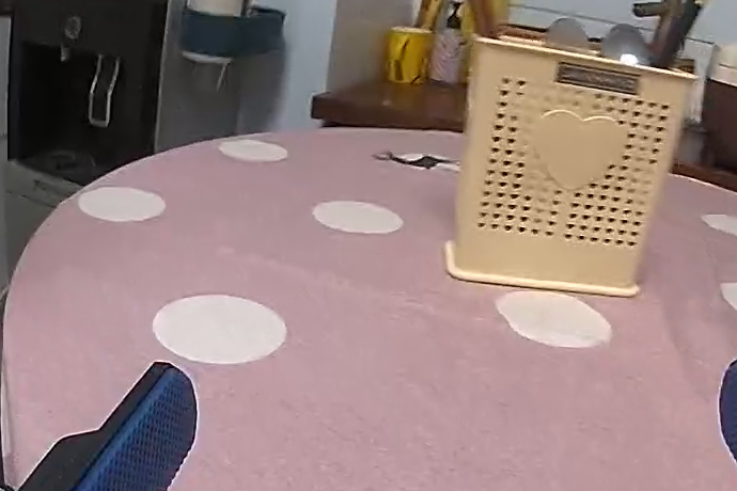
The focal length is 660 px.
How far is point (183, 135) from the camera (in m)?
0.94
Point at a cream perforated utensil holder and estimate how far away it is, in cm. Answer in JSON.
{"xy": [571, 174], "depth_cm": 40.5}
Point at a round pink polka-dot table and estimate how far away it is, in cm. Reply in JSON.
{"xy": [436, 423], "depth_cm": 27.1}
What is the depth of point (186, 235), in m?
0.41
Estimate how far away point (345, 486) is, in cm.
22.3
